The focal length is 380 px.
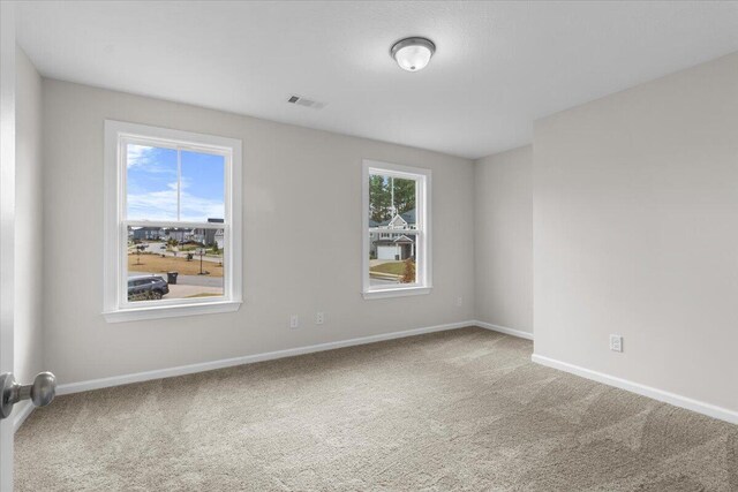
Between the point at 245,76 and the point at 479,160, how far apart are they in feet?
12.0

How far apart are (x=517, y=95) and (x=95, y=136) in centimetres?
356

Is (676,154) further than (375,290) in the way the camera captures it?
No

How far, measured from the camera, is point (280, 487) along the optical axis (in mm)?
1868

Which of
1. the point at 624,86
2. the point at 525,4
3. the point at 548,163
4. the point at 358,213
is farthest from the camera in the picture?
the point at 358,213

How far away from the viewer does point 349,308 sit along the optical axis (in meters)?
4.45

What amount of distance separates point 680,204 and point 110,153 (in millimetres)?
4494

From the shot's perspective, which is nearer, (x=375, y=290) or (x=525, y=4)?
(x=525, y=4)

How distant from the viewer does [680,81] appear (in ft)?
9.19

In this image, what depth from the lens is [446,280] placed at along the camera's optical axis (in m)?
5.32

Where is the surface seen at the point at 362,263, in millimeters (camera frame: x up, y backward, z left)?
(-207, -4531, 76)

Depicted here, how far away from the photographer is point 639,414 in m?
2.65

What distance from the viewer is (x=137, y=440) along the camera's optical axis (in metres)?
2.29

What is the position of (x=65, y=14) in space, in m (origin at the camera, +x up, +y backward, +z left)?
(1.35, -2.19, 1.76)

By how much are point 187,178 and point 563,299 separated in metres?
3.76

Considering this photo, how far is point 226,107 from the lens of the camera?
11.7 ft

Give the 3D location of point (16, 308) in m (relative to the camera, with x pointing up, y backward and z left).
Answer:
(-0.40, -2.43, 2.27)

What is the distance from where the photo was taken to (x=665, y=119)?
288 centimetres

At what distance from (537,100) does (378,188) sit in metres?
2.09

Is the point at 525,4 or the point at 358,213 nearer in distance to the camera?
the point at 525,4

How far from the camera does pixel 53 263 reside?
9.69 ft

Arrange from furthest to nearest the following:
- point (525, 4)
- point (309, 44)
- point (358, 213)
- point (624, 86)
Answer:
point (358, 213) → point (624, 86) → point (309, 44) → point (525, 4)

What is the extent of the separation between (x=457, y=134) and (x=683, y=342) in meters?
2.90
